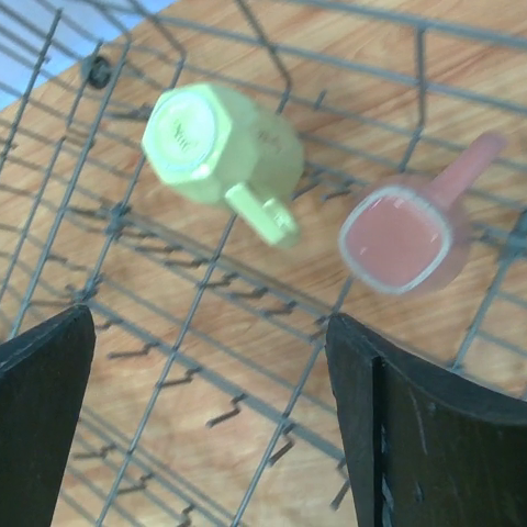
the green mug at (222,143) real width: 7.0 centimetres.
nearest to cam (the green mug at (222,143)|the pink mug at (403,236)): The pink mug.
